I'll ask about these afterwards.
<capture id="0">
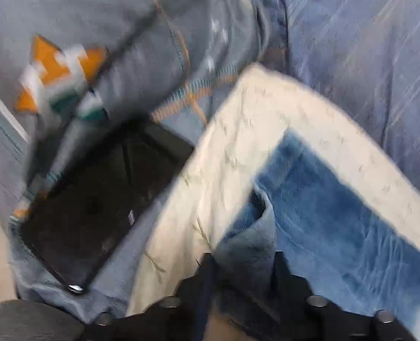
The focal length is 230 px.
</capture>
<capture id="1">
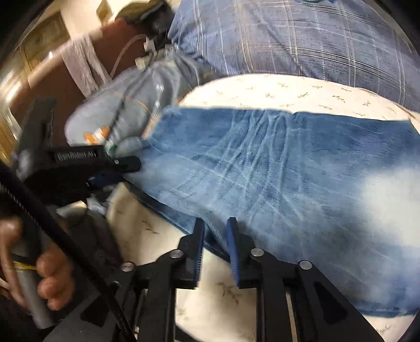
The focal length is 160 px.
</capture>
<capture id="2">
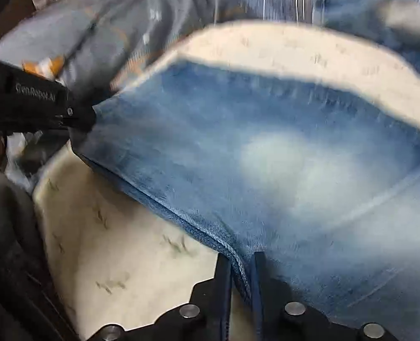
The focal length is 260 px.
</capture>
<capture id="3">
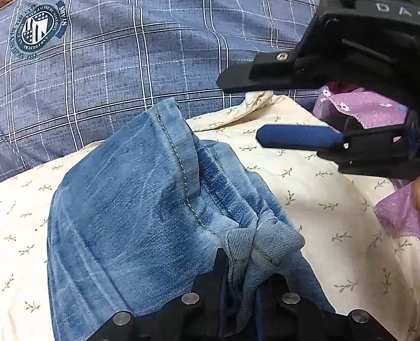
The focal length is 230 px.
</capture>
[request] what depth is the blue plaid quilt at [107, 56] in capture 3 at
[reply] 35.4 cm
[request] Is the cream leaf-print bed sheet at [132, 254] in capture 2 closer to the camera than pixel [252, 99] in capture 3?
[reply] yep
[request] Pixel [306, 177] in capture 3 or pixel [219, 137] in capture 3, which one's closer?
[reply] pixel [306, 177] in capture 3
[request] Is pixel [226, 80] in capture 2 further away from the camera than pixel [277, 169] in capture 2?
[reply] yep
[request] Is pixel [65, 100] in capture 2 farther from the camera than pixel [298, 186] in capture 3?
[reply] nope
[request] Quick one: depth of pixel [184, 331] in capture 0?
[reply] 6.0 cm
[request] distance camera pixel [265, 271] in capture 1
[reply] 6.3 cm
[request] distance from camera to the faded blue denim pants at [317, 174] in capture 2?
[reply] 14.3 cm
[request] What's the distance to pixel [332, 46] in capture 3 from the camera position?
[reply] 7.6 cm
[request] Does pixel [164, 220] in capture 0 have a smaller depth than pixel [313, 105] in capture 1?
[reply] yep
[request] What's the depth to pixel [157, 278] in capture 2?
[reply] 12.0 cm
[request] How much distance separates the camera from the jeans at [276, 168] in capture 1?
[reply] 15.1 cm
